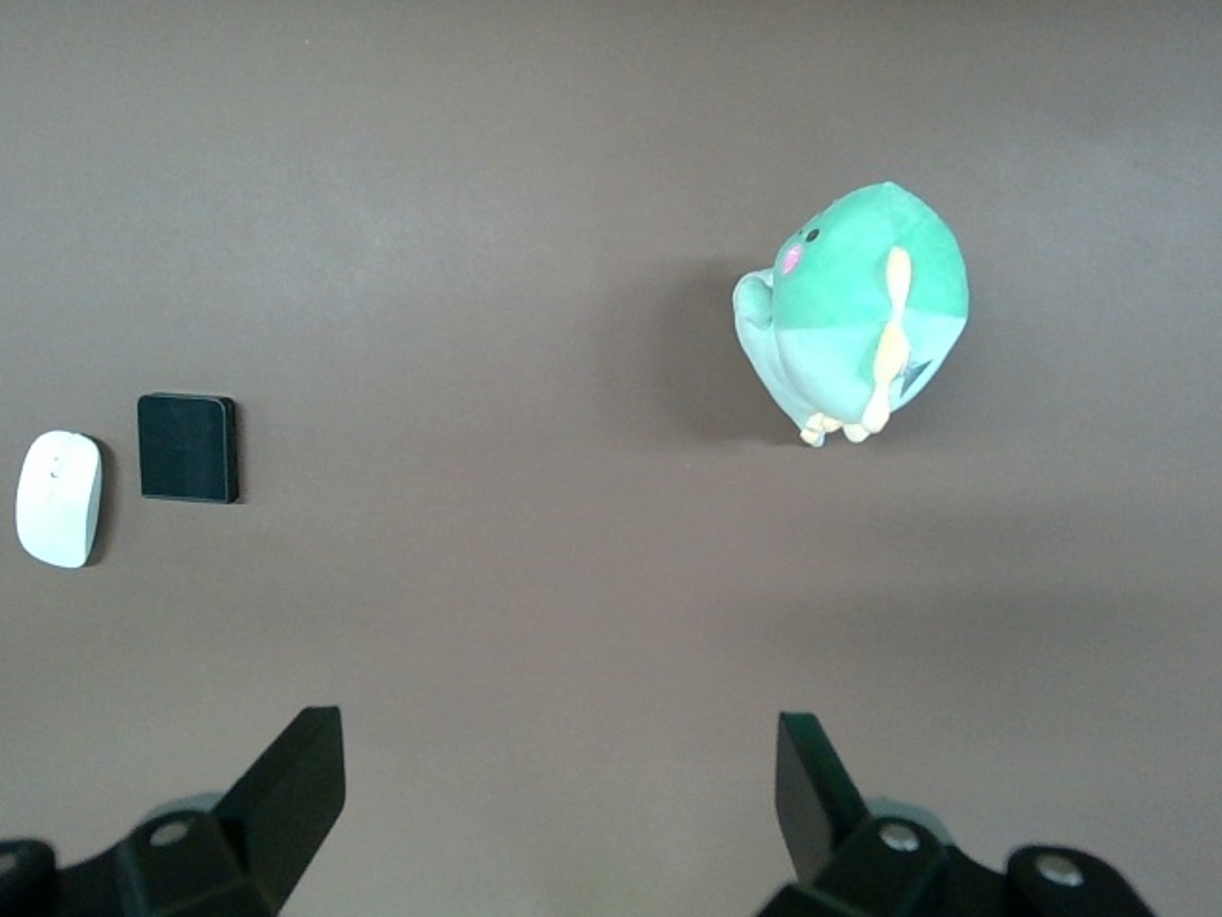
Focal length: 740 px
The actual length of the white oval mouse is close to 11.1 cm.
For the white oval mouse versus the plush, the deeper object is the white oval mouse.
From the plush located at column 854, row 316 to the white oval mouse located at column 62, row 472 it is 60.9 cm.
